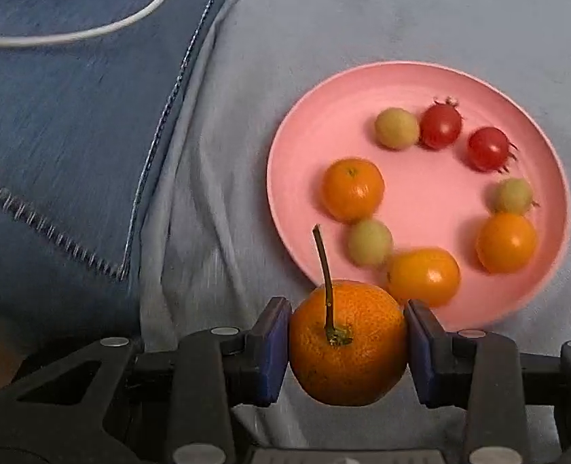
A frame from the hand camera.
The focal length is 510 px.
How much extra depth does the spot at pixel x=129, y=253 have over the spot at pixel x=101, y=64?
3.7 cm
Compare the depth of the spot at pixel x=195, y=362 and the spot at pixel x=413, y=347; which is closer to the camera?
the spot at pixel x=195, y=362
Depth reading at the spot at pixel x=15, y=43?
19.8 cm
Depth estimate for the spot at pixel x=187, y=398, please.
8.0 cm
distance from camera to the spot at pixel x=332, y=153?
33.8 cm
What is the distance between the spot at pixel x=332, y=153 and the spot at pixel x=129, y=253, measured point to point?
15.0 cm
